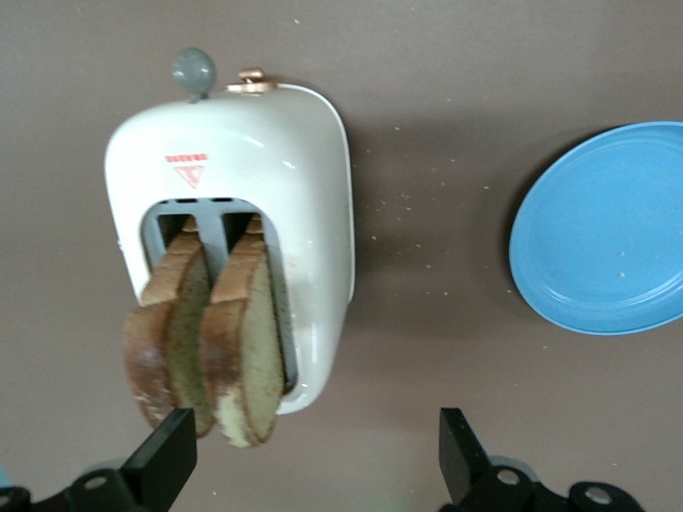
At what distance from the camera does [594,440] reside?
0.488 meters

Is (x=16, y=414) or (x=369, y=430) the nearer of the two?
(x=369, y=430)

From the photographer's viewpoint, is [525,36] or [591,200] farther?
[591,200]

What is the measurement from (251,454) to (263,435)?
0.380 metres

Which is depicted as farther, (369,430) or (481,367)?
(369,430)

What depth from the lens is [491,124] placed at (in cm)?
35.3

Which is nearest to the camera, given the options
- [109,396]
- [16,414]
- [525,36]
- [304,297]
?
[304,297]

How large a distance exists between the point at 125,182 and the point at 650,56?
39.1cm

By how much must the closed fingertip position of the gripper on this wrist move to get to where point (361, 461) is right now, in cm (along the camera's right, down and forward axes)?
(3.2, 20.5, 38.3)

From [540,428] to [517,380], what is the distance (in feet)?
0.263

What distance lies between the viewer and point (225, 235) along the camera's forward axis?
0.252 metres

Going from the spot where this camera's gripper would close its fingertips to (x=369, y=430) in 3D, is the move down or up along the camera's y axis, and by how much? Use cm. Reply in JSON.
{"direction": "down", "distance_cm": 15.3}

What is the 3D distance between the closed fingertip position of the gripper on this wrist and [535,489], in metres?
0.086

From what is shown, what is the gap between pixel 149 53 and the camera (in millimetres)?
360

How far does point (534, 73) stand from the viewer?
13.12 inches

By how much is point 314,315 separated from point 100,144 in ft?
0.976

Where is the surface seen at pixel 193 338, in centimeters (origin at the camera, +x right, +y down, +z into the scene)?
(-8.8, 4.6, 24.0)

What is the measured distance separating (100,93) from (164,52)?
77 mm

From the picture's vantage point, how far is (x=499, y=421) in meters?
0.493

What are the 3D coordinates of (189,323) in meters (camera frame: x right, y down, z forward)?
(-0.089, 0.036, 0.236)

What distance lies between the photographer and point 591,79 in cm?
33.0

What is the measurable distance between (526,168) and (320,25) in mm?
214

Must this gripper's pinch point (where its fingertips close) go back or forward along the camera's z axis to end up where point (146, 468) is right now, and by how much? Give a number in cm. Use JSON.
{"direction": "back", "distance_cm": 5.0}

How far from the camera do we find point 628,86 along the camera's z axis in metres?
0.330

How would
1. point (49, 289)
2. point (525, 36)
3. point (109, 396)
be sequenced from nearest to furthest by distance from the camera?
point (525, 36) → point (49, 289) → point (109, 396)

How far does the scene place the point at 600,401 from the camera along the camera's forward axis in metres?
0.463

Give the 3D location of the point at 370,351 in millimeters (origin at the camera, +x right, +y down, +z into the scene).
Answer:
(29, 103, 471)
